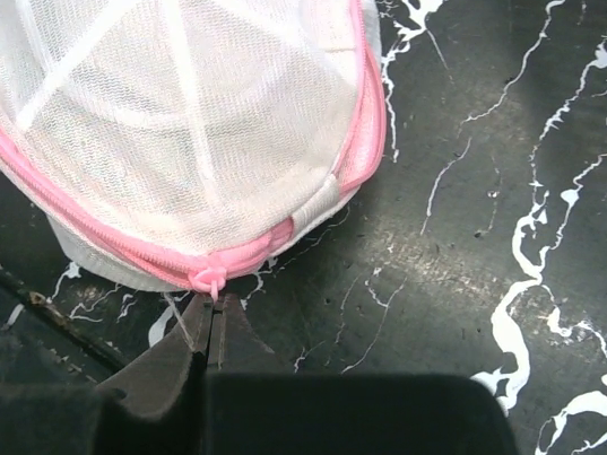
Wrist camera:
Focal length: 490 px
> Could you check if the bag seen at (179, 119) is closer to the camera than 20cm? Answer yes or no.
Yes
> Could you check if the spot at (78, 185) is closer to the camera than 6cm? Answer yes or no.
No
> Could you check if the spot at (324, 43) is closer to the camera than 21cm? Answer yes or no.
Yes
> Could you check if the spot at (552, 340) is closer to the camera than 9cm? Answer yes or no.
No
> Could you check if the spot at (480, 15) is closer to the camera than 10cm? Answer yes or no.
No
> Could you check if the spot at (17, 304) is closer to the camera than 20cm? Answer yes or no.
No
